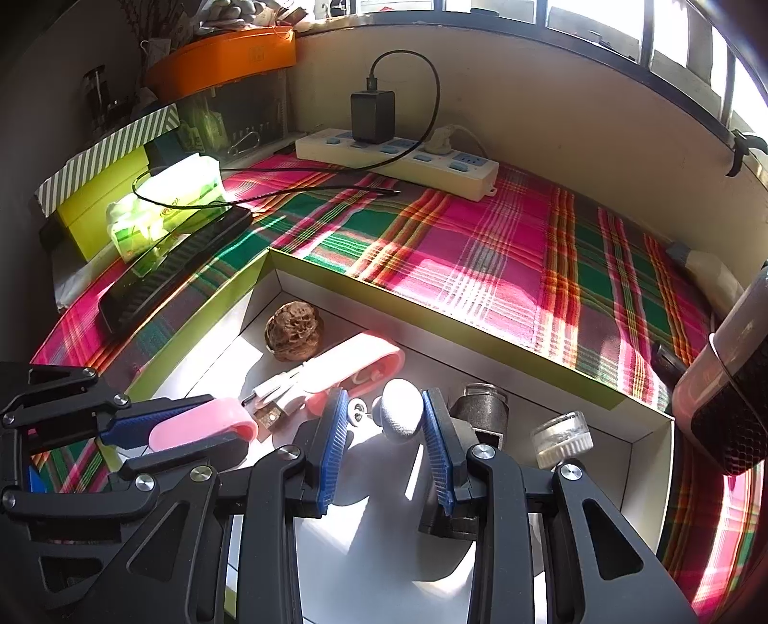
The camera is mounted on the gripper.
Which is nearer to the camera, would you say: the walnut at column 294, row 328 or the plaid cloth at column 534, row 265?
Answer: Going with the walnut.
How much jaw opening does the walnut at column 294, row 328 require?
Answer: I'd estimate 2.9 cm.
